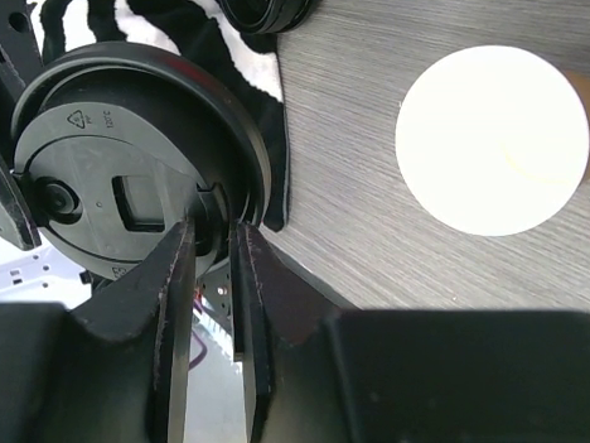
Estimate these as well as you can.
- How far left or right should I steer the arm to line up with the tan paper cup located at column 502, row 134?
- 12.8cm right
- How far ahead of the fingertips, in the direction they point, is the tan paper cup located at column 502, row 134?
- 7.5cm
